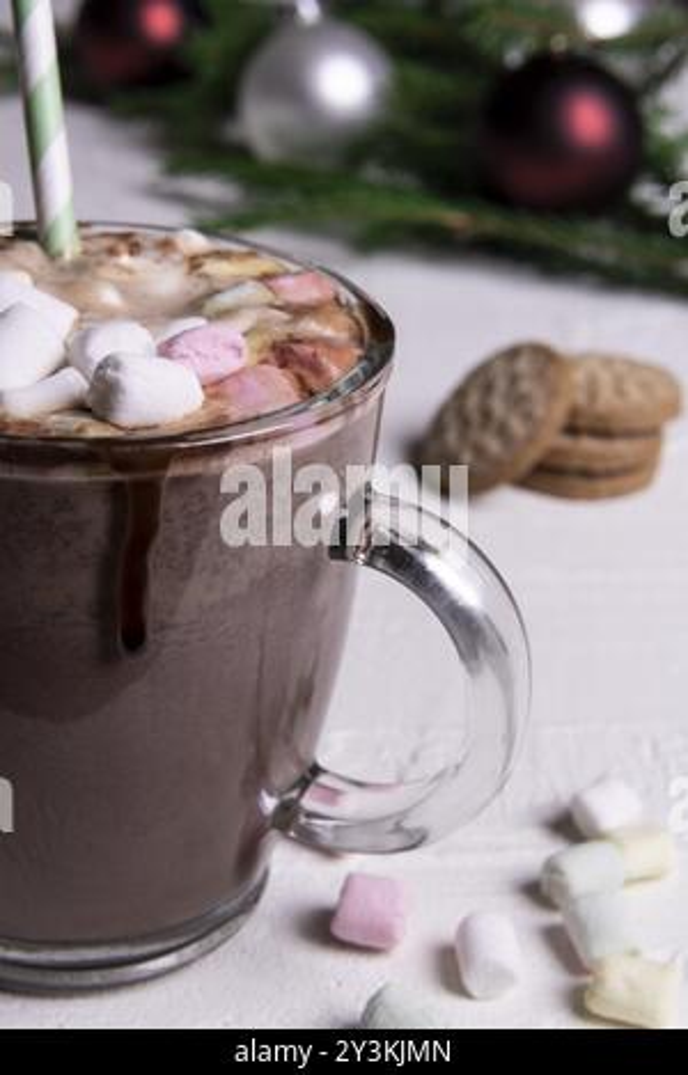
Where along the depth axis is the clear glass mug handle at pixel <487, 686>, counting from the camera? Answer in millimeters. around 532 mm
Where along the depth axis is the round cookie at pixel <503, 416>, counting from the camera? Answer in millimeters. around 753 mm
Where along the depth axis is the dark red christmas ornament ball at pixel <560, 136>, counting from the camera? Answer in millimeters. around 912 mm
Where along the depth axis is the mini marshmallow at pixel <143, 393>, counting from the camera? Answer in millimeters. around 497 mm
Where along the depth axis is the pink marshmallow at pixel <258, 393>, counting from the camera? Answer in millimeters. around 512 mm
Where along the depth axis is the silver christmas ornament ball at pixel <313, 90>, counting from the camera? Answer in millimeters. around 968 mm
